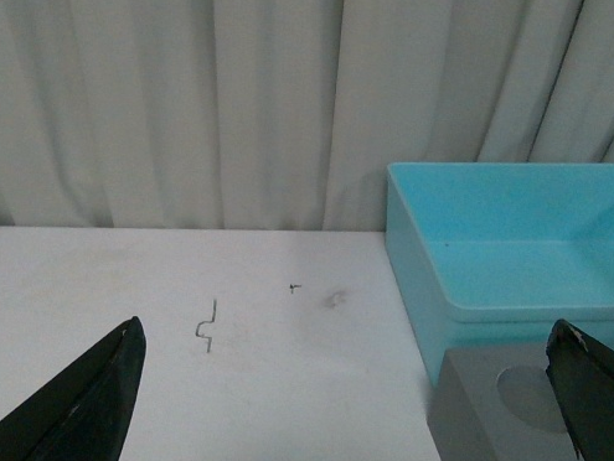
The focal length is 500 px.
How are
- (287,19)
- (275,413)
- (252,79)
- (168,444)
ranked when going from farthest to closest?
(252,79) > (287,19) > (275,413) > (168,444)

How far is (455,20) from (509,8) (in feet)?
0.165

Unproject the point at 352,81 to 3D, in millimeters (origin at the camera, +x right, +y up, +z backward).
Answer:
(44, 145, -480)

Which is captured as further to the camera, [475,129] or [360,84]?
[475,129]

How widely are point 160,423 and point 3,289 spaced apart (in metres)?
0.254

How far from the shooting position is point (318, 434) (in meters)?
0.374

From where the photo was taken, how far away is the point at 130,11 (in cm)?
43.7

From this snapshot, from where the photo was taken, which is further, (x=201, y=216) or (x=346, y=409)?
(x=201, y=216)

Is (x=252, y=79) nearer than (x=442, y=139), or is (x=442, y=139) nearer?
(x=252, y=79)

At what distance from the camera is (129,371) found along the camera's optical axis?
0.092 m

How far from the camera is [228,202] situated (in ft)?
1.899

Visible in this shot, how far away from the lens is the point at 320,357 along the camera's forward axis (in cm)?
44.0

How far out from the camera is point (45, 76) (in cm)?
48.1

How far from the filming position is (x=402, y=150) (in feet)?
1.778

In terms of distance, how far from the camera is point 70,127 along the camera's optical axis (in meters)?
0.519

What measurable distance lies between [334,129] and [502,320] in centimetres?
25.8

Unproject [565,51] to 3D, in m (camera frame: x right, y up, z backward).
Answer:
(0.257, 0.179, -0.494)

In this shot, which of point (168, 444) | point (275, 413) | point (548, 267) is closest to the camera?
point (168, 444)

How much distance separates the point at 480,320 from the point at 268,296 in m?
0.223

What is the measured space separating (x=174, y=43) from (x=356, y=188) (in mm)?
249

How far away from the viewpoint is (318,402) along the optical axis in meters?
0.399

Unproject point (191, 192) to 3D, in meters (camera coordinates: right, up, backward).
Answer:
(-0.134, 0.044, -0.571)

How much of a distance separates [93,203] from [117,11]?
23.9 cm
